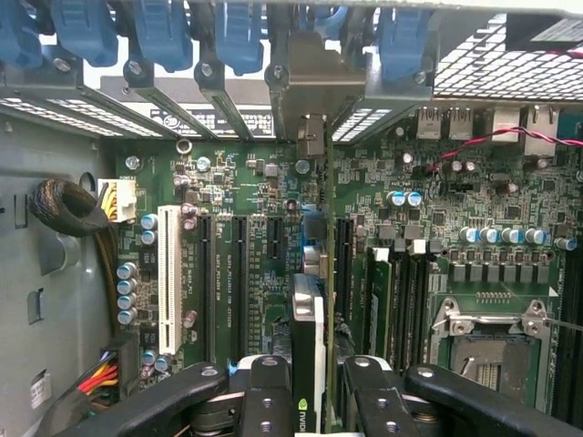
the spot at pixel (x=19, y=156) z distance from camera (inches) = 5.7
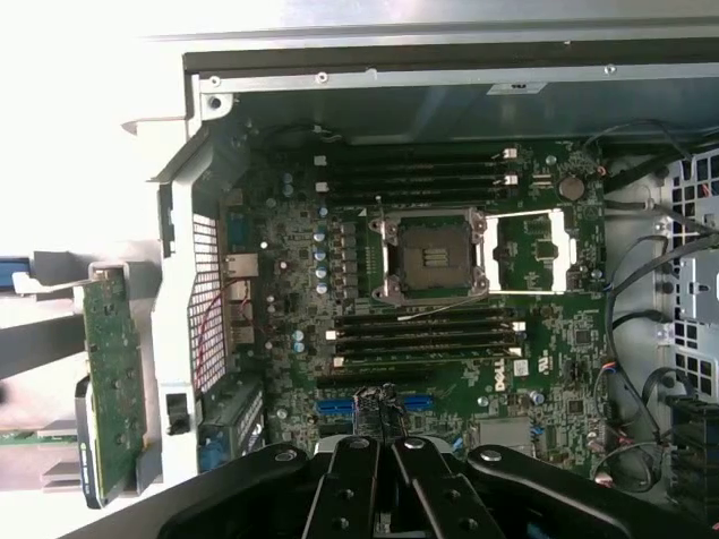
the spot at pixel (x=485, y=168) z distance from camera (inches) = 14.0
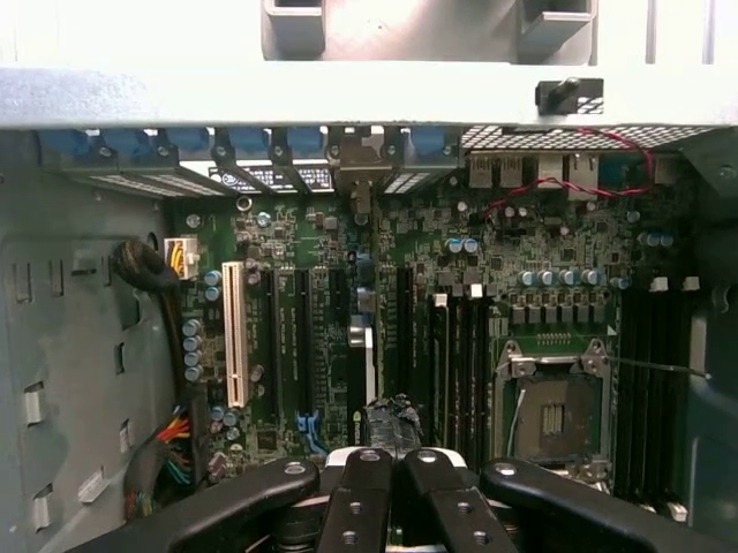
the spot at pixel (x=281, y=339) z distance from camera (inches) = 10.9
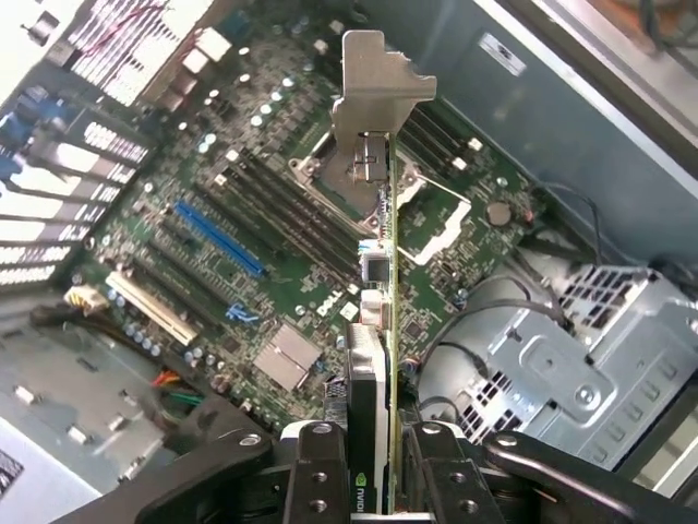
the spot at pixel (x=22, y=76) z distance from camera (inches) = 8.3
